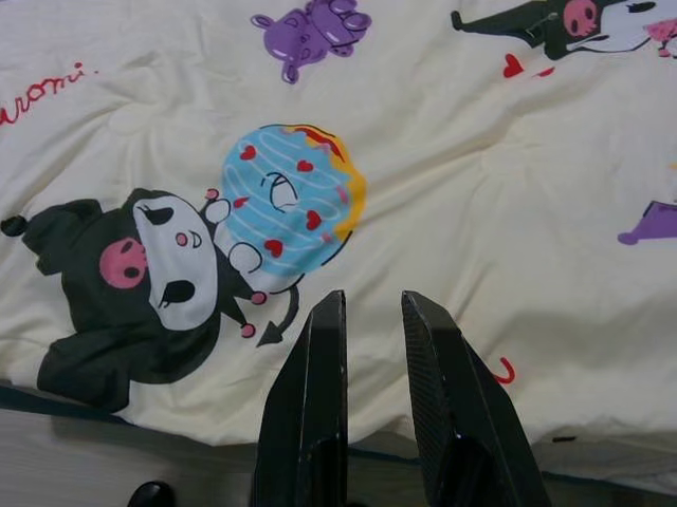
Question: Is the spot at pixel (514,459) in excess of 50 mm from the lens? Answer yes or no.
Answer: Yes.

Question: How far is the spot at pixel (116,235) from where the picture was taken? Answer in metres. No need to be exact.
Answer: Approximately 0.34 m.

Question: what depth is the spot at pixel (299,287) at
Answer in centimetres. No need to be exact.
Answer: Approximately 32 cm.

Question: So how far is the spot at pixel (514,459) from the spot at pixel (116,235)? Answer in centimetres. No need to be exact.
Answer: Approximately 34 cm.

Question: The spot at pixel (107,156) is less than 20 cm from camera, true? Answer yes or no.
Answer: No.

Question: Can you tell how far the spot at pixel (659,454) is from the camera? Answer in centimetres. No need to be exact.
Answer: Approximately 30 cm.

